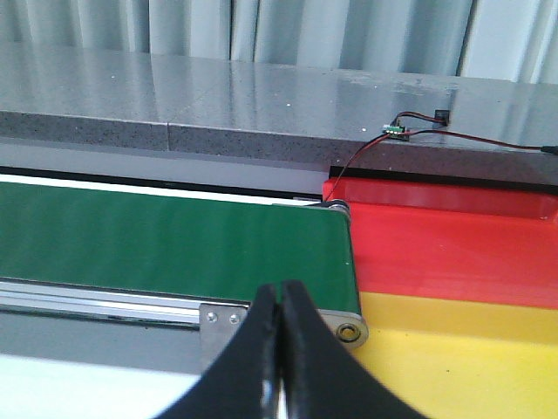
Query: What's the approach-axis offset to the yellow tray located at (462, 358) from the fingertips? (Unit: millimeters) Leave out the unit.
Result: 185
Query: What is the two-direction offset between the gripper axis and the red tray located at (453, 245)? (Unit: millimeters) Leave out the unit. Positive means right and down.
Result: (202, 157)
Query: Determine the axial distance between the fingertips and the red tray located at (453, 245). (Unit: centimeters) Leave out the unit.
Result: 35.8
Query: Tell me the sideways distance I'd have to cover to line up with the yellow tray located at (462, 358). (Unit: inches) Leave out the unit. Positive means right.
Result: 5.7
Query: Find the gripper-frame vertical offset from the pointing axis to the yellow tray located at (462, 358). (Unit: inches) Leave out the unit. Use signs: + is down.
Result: 6.7
